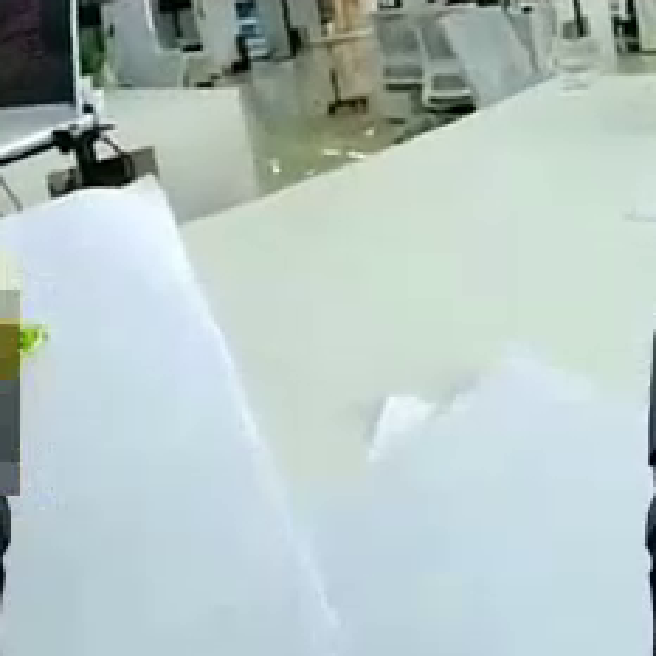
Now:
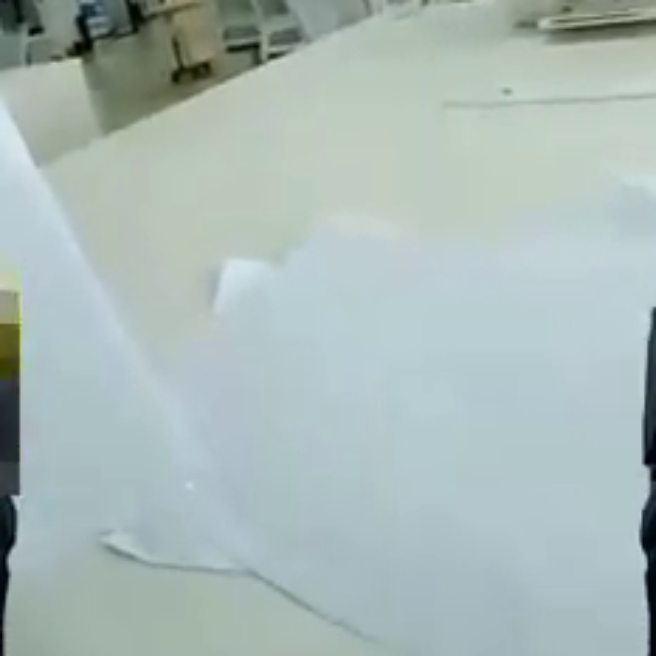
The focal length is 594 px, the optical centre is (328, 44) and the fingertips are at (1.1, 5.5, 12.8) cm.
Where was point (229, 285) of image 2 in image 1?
[389, 427]
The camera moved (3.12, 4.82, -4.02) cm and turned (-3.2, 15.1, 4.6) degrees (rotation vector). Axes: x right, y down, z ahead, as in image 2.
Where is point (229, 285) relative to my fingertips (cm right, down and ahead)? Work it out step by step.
In image 1: (389, 427)
Lens distortion: too large to triangulate
Estimated depth ≈ 32.3 cm
Right of the camera ≈ -5.8 cm
Down from the camera ≈ 14.1 cm
From the fingertips = (right, down, depth) − fingertips = (-5.8, 14.1, 32.3) − (1.1, 5.5, 12.8) = (-6.9, 8.6, 19.5) cm
Would closing now pinch that exact spot? no
